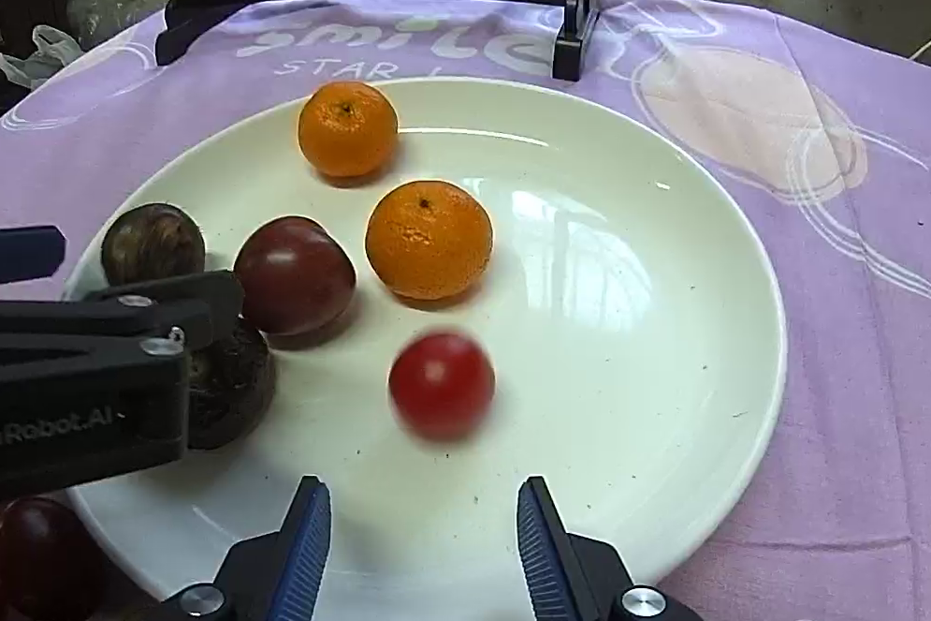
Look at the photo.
- sensor-to-small red tomato distance: 6 inches
- point-to-point distance the dark plum located at (294, 276)–the small red tomato located at (442, 386): 2 inches
